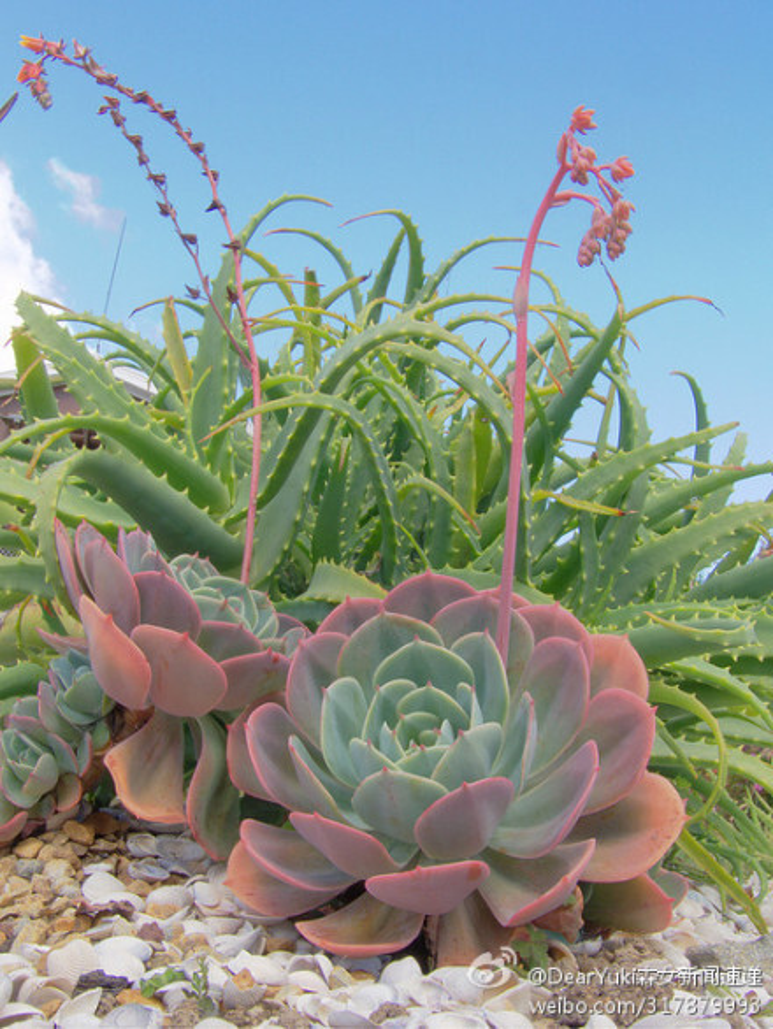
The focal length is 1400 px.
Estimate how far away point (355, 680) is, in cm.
86.9
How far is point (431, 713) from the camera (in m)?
0.849
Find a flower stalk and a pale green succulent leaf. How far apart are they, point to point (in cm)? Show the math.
Flower stalk: at (591, 248), depth: about 76.6 cm
Pale green succulent leaf: at (549, 806), depth: about 82.5 cm
Offset in the image plane: about 31.9 cm
Depth offset = 82.5 - 76.6 = 5.9 cm
Distance = sqrt(offset in the image plane^2 + depth offset^2) = sqrt(31.9^2 + 5.9^2) = 32.4 cm
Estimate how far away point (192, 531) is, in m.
1.060
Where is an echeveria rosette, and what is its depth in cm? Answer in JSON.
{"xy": [452, 777], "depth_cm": 81.0}
